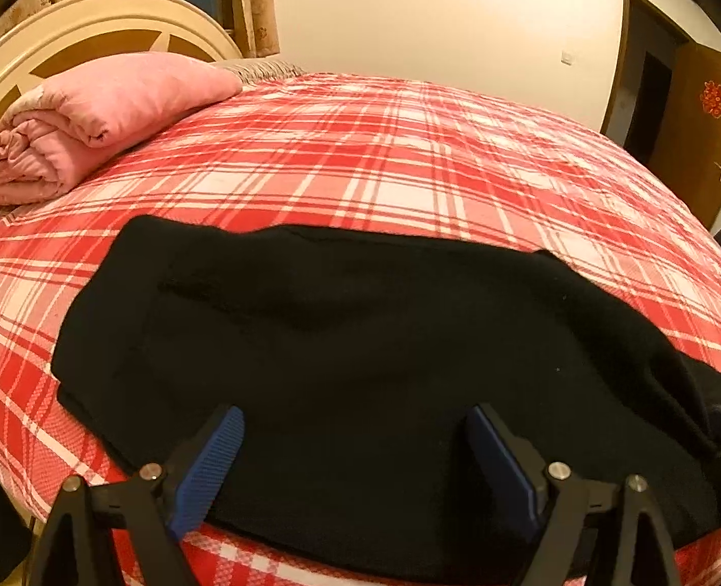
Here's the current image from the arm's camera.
Seen from the camera, the spot at 193,129 lies at a depth of 414 millimeters.
The direct distance between the spot at 490,450 and the spot at 376,375 works out to 52 millimeters.
The z-distance from the camera to the spot at 402,462 is 95 millimeters.
The distance between the lens and the spot at 376,375 is 116 millimeters.
The real-world distance between the spot at 193,129 and the spot at 383,370 is approximately 512 millimeters.
The vector from the spot at 141,392 to the spot at 349,584 has a length of 112 millimeters.
The camera is separated from the spot at 490,450 by 81 millimeters.
